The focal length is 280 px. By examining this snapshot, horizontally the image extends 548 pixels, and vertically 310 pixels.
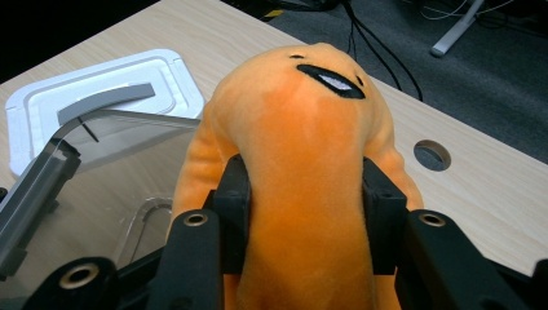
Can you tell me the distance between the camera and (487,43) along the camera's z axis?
5.154ft

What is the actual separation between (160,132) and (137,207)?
0.425ft

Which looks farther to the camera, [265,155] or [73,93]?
[73,93]

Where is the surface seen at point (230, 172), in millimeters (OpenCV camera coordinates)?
(-13, 5, 84)

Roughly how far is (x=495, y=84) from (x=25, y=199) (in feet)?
5.881

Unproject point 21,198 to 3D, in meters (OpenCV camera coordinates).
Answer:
(-0.173, 0.030, 0.191)

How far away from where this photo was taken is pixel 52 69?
429 millimetres

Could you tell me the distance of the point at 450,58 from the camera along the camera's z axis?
58.53 inches

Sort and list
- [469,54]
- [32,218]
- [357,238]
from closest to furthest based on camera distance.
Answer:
1. [357,238]
2. [32,218]
3. [469,54]

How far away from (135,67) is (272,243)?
1.465 feet

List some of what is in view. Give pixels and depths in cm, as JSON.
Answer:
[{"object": "orange plush toy", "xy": [304, 169], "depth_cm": 7.4}]

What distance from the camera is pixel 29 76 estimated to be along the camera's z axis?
419 millimetres

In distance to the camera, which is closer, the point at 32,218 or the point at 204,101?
the point at 32,218

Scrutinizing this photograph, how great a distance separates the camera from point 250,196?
0.251 feet

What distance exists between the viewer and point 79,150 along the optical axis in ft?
0.747

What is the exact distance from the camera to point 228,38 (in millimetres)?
488

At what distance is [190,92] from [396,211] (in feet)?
1.246

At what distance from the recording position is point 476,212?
33.6 centimetres
